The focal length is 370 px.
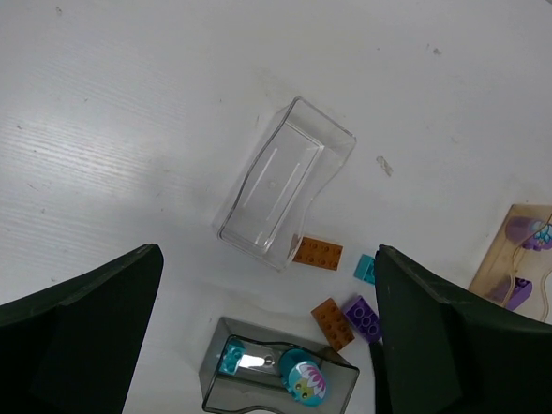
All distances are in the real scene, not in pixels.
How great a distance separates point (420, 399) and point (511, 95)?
1.872 ft

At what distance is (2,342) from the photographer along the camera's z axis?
0.066 meters

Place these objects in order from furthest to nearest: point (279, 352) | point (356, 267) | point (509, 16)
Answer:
point (509, 16)
point (356, 267)
point (279, 352)

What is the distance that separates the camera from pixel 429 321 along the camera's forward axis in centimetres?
8.6

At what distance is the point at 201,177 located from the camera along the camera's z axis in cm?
39.8

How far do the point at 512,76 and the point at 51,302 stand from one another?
2.052 ft

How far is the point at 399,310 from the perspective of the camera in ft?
0.361

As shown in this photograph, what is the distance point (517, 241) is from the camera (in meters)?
0.511

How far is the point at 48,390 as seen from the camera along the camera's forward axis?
0.079 metres

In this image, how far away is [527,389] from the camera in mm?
54

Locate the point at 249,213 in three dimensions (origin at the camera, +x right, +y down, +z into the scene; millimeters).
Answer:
(-30, 7, 418)

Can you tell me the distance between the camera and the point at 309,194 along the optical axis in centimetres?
44.0

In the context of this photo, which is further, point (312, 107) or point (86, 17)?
point (312, 107)

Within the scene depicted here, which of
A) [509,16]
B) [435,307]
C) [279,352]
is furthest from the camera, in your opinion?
[509,16]

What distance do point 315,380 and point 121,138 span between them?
1.120 feet

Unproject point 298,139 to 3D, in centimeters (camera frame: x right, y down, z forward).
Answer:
(2.6, -7.9, 43.0)

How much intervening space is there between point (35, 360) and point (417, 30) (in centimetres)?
52.7

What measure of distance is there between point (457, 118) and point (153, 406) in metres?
0.523

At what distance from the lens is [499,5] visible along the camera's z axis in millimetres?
510

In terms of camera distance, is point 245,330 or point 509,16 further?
point 509,16

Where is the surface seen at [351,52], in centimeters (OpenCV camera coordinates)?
(9.1, -18.5, 44.4)

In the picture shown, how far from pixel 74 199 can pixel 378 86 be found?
1.209ft
